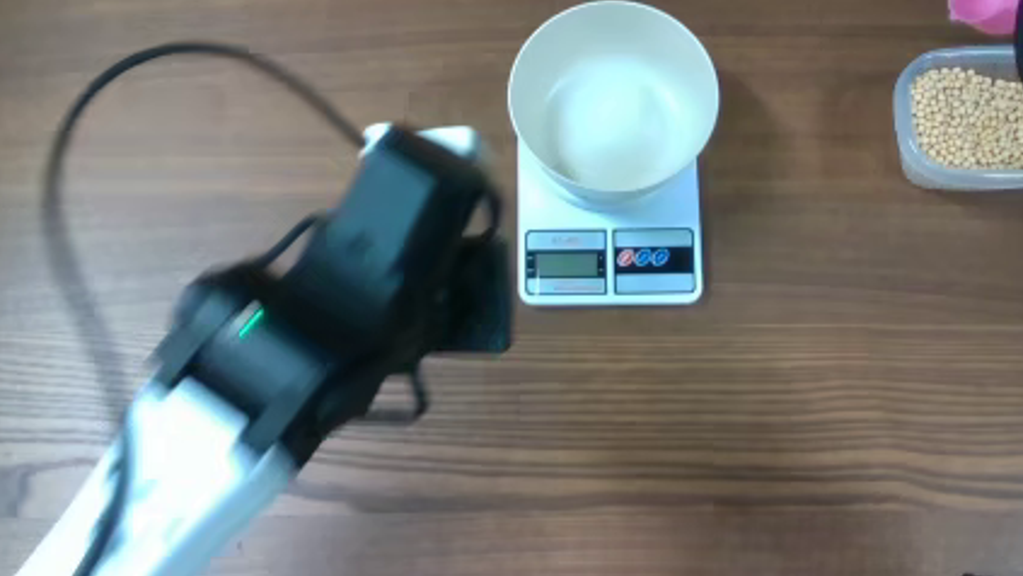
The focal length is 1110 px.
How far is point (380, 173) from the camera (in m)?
0.499
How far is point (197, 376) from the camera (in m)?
0.452
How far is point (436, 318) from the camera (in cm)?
58.3
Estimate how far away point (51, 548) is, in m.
0.426
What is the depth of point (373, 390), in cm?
50.4
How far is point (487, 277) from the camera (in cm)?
62.2
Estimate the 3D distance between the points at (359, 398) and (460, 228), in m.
0.097
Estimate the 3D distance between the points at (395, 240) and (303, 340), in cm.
6.7
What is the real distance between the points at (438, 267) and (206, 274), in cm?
10.9
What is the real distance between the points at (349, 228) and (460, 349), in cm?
14.7
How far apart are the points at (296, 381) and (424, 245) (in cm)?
10.0
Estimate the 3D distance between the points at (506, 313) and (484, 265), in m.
0.030
